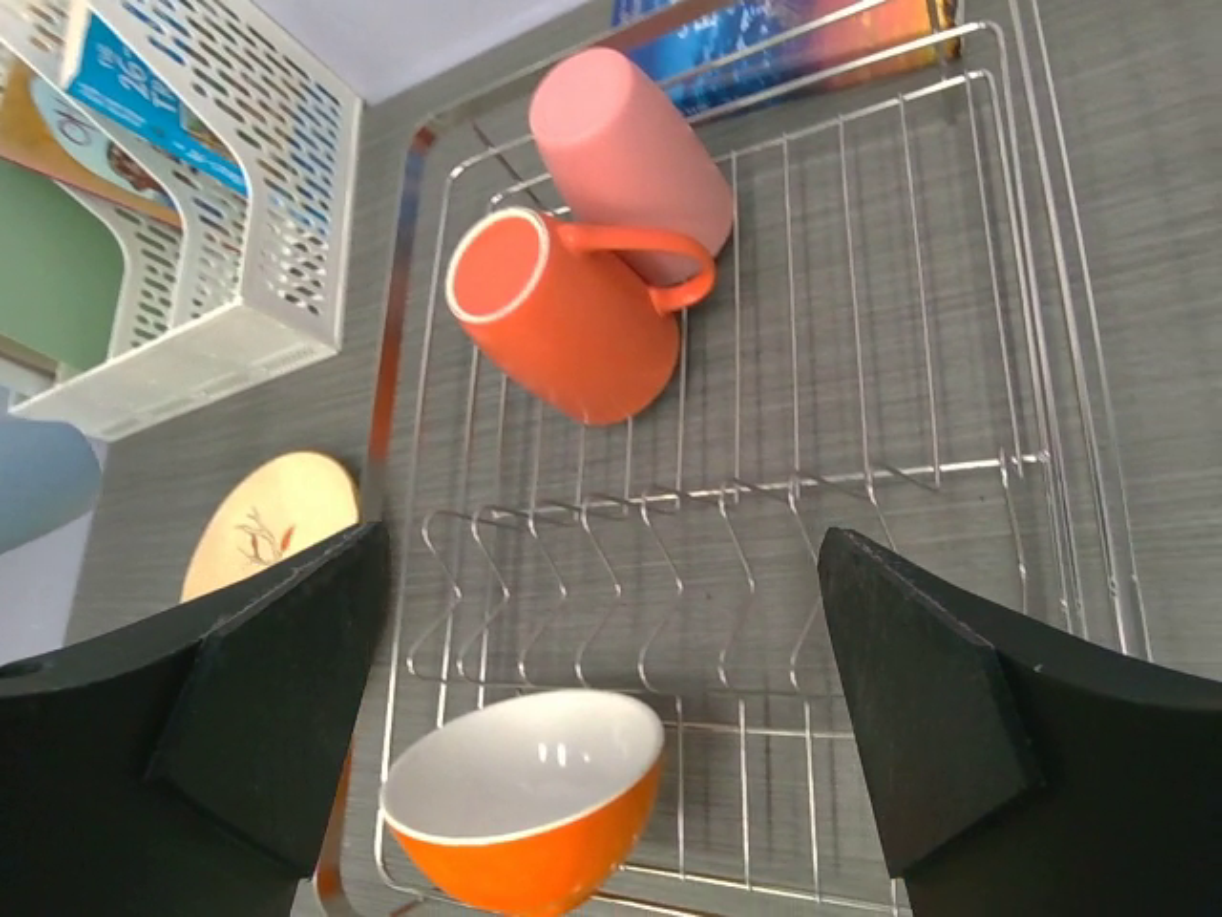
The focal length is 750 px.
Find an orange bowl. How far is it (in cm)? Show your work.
Location: (520, 803)
Edge pixels: (427, 876), (650, 709)
Size in the image = √((650 − 427)² + (876 − 709)²) = 279 px
Physical size ≈ 10.8 cm
Depth = focal length × physical size ÷ size in the image = 750 × 10.8 ÷ 279 = 29.0 cm
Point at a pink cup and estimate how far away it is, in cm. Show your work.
Location: (625, 161)
Edge pixels: (569, 206), (687, 124)
Size in the image = √((687 − 569)² + (206 − 124)²) = 144 px
Physical size ≈ 6.7 cm
Depth = focal length × physical size ÷ size in the image = 750 × 6.7 ÷ 144 = 34.9 cm
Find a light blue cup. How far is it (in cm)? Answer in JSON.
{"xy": [48, 463], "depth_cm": 69.8}
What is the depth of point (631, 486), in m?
0.415
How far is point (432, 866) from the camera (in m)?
0.264
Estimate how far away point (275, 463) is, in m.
0.540
